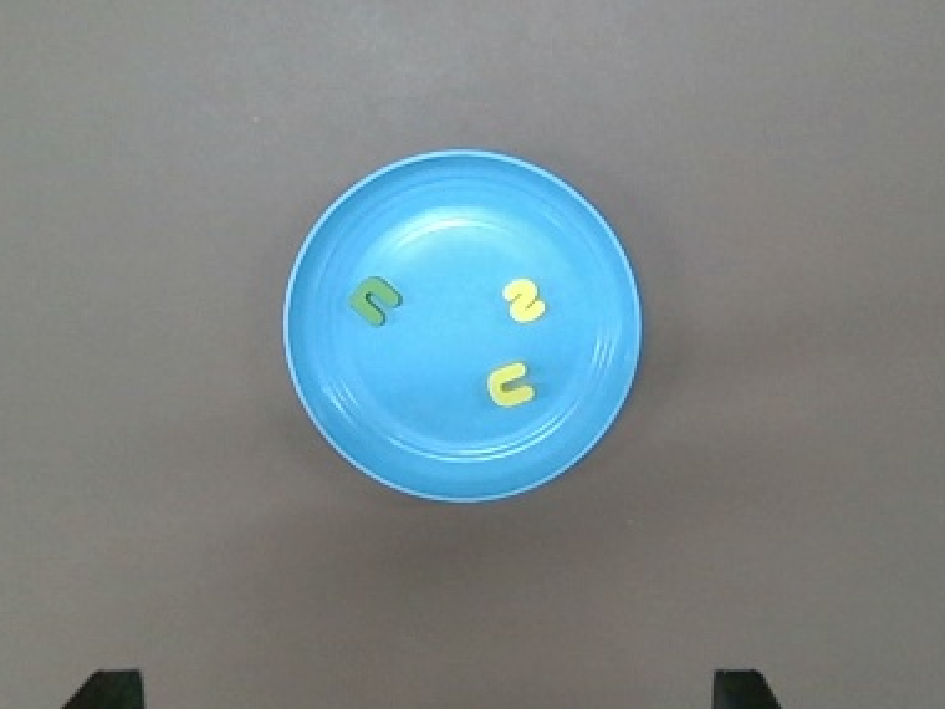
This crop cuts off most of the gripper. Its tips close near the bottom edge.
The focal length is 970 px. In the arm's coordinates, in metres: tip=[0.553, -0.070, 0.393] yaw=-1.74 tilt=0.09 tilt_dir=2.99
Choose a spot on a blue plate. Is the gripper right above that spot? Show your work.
Blue plate: pixel (436, 439)
Where the gripper would land: (473, 313)
Error right in the picture ≈ -0.023 m
Error up in the picture ≈ -0.073 m
Picture right, in the arm's axes = (cos(yaw), sin(yaw)) = (cos(-1.74), sin(-1.74)) = (-0.168, -0.986)
Picture up, in the arm's axes = (-sin(yaw), cos(yaw)) = (0.986, -0.168)
Move = error right · picture right + error up · picture up = -0.023 · (-0.168, -0.986) + (-0.073) · (0.986, -0.168) = (-0.068, 0.035) m
Goal = tip + move = (0.553, -0.070) + (-0.068, 0.035) = (0.485, -0.035) m
Length of the move = √((-0.068)² + 0.035²) = 0.076 m
Lined up (within 0.02 m)? 0.076 ≥ 0.02, so no
